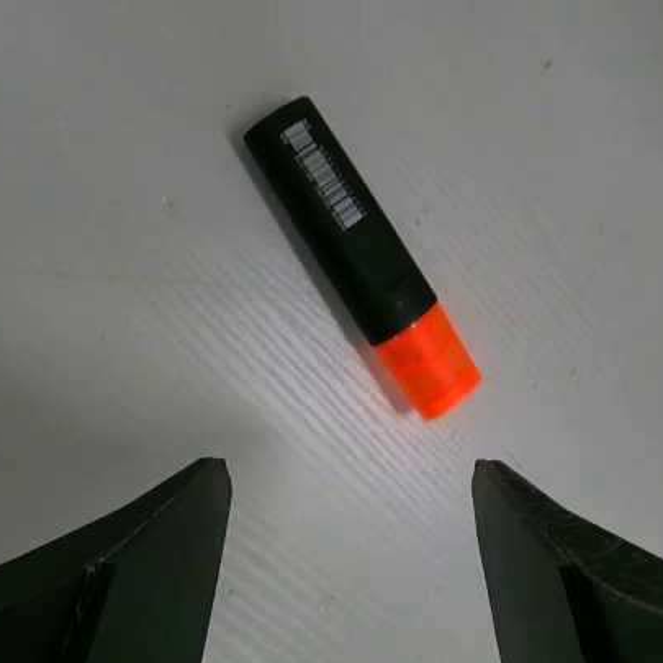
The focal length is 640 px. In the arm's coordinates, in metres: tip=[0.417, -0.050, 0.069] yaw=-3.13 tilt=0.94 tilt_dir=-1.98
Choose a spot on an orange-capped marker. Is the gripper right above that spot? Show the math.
Orange-capped marker: pixel (362, 261)
Going straight down, the gripper lands at: (269, 445)
Offset right in the image ≈ 0.024 m
Offset up in the image ≈ 0.056 m
Image right, in the arm's axes = (cos(yaw), sin(yaw)) = (cos(-3.13), sin(-3.13)) = (-1.000, -0.012)
Image up, in the arm's axes = (-sin(yaw), cos(yaw)) = (0.012, -1.000)
Move = offset right * image right + offset up * image up = 0.024 * (-1.000, -0.012) + 0.056 * (0.012, -1.000) = (-0.023, -0.056) m
New position = tip + move = (0.417, -0.050) + (-0.023, -0.056) = (0.394, -0.106) m
Length of the move = sqrt((-0.023)^2 + (-0.056)^2) = 0.061 m
Lined up (within 0.02 m)? 0.061 >= 0.02, so no
